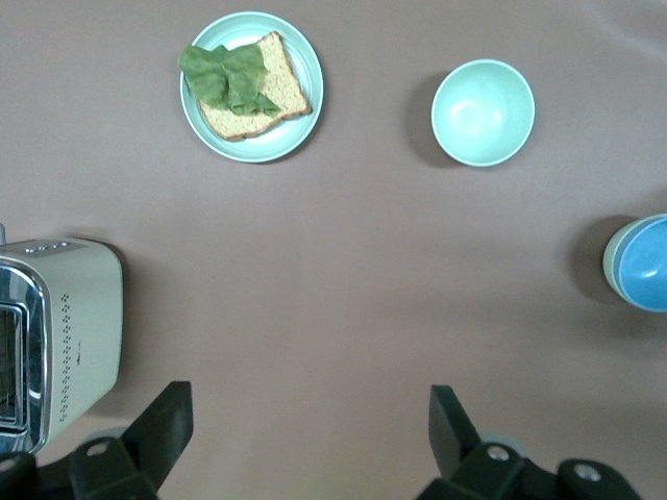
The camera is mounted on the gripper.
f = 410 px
pixel <177, 180> depth value: 60.3 centimetres.
pixel <588, 160> observed depth: 58.6 centimetres.
nearest pick (the green bowl located at <609, 260>, pixel <0, 315>): Pixel <0, 315>.
the blue bowl located at <640, 267> z-depth: 57.9 centimetres.
range the blue bowl located at <640, 267> to pixel <248, 361>: 60.3 centimetres.
